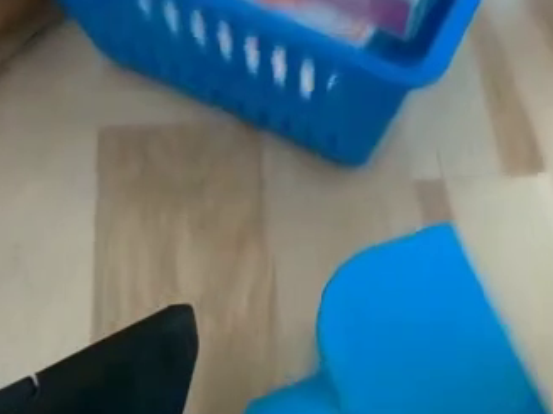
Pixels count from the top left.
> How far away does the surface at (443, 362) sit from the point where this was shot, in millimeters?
101 mm
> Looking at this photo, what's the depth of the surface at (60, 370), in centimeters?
7.9 cm
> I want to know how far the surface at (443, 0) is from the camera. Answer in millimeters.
148 mm
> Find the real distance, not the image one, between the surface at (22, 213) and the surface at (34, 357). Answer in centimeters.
4.0 cm
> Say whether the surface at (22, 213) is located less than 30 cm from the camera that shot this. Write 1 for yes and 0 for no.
1
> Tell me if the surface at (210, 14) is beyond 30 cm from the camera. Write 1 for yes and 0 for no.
0
